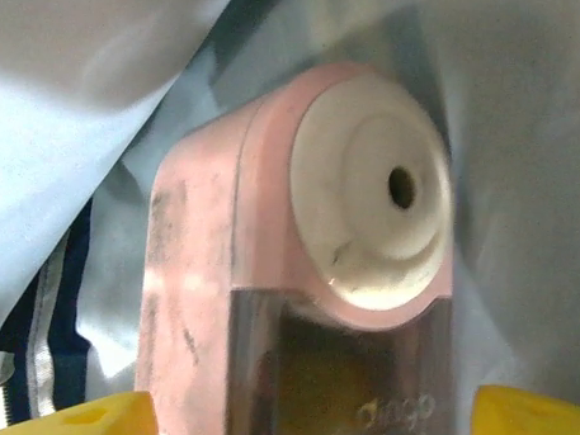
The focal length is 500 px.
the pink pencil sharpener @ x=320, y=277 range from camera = 3 in.
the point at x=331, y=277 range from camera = 3 in.
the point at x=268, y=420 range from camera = 3 in.
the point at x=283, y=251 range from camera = 3 in.
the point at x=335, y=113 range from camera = 4 in.
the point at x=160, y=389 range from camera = 4 in.
